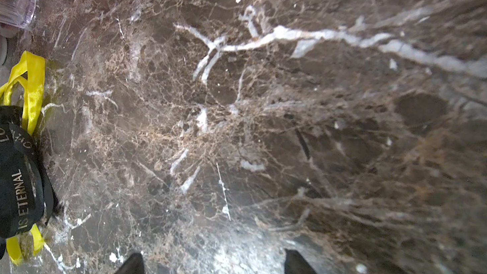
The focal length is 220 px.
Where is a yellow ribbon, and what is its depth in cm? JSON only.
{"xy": [32, 63], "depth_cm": 28.9}
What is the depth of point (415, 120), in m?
0.10
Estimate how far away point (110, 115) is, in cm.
21.6
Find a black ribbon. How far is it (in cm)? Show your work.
Location: (12, 174)
Edge pixels: (12, 236), (13, 106)
Span in pixels = sqrt((13 - 12)**2 + (236 - 106)**2) = 130 px
Actual span ~ 17.8 cm
Depth = focal length * actual span / span in pixels = 220 * 17.8 / 130 = 30.1 cm
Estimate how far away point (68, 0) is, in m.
0.28
